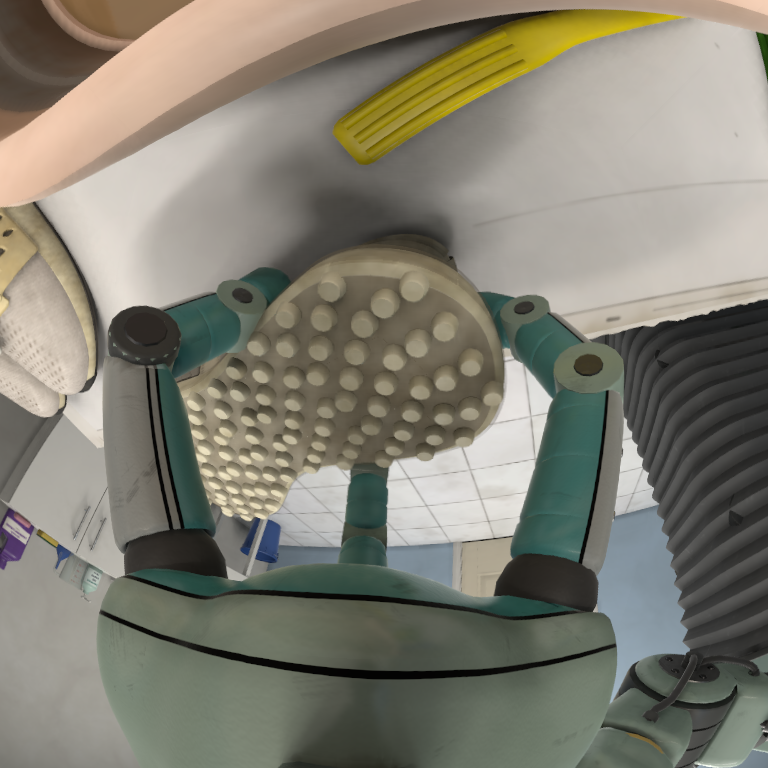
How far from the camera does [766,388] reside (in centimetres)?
30.7

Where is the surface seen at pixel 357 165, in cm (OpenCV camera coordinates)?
(-1.2, -9.7, 13.5)

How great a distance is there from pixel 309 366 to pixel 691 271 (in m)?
0.209

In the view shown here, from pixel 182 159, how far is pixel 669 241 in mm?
257

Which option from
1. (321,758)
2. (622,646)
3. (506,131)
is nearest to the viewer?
(321,758)

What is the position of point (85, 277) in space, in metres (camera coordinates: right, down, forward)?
(-0.222, -0.079, 0.185)

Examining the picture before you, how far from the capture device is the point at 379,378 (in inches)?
3.92

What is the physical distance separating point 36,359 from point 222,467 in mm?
190

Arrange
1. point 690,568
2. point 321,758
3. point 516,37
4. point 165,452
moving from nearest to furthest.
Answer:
point 321,758
point 165,452
point 516,37
point 690,568

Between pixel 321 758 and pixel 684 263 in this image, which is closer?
pixel 321 758

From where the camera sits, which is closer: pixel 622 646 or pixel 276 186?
pixel 276 186

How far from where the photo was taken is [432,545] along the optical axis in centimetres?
223.4

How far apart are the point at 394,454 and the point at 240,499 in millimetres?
110

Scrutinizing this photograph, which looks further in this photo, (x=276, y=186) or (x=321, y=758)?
(x=276, y=186)

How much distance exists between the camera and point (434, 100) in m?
0.092

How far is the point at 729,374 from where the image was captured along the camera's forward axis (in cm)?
36.8

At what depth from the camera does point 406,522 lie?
6.620ft

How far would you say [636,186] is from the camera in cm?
11.8

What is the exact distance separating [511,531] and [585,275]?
222.5 centimetres

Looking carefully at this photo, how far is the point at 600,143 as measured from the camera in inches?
4.30

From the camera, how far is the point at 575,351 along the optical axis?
77 millimetres

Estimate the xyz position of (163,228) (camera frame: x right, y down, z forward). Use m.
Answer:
(-0.127, -0.090, 0.161)

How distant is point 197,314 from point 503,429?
53.99 inches
